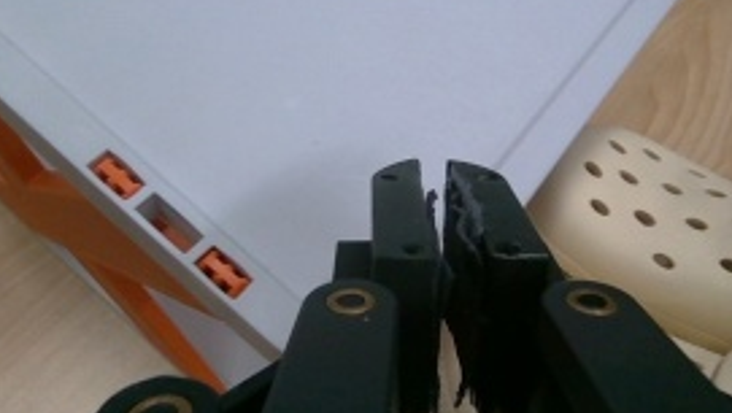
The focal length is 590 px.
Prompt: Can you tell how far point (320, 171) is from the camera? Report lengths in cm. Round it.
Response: 12 cm.

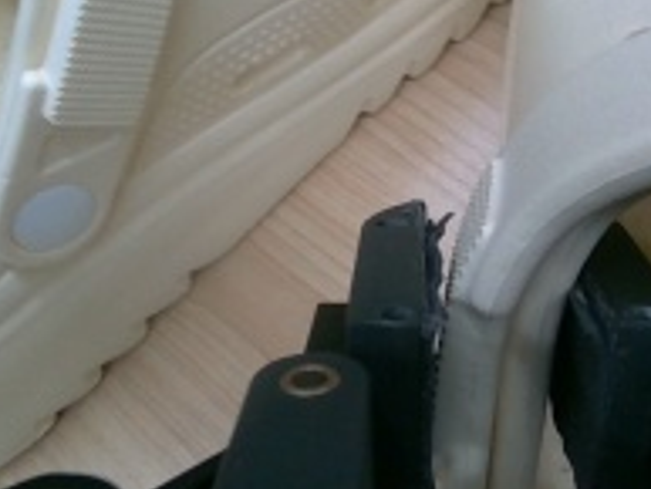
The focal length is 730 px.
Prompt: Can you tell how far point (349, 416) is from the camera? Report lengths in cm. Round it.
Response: 7 cm.

